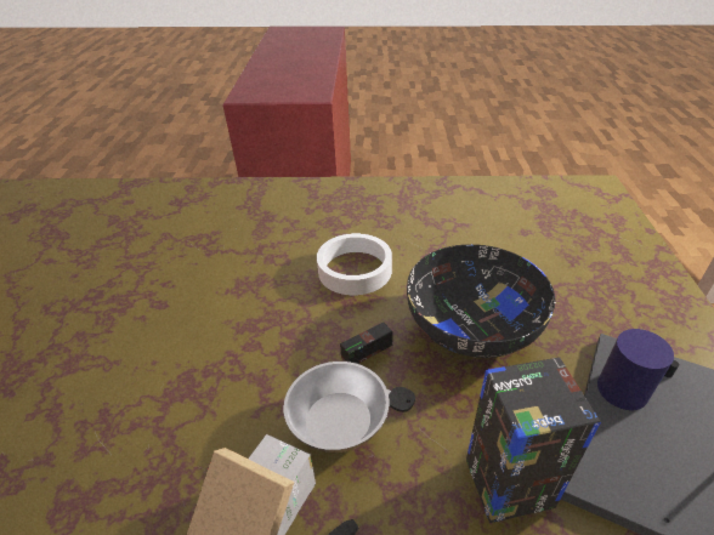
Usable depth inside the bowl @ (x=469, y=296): 5 cm
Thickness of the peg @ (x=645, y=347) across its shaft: 5 cm
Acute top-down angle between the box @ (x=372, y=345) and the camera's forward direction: 59 degrees
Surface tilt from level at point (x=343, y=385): 55 degrees
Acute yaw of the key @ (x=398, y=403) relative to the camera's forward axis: 56 degrees
